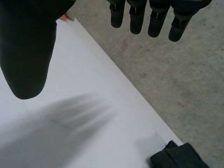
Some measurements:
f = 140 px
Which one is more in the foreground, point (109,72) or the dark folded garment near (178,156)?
the dark folded garment near (178,156)

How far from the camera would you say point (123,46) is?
70.3 centimeters

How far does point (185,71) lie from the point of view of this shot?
59.5 centimeters

